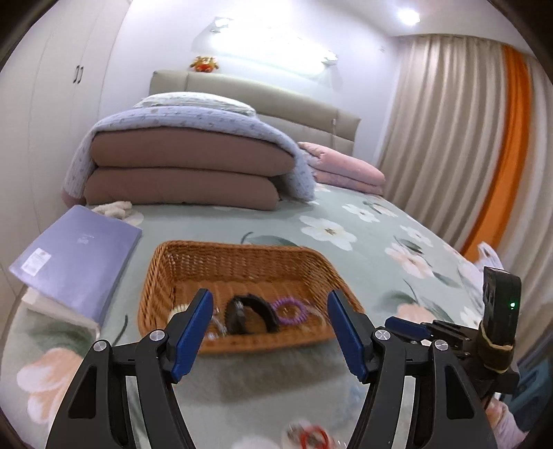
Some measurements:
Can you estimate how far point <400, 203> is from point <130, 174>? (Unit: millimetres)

2136 mm

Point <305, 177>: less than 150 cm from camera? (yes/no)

yes

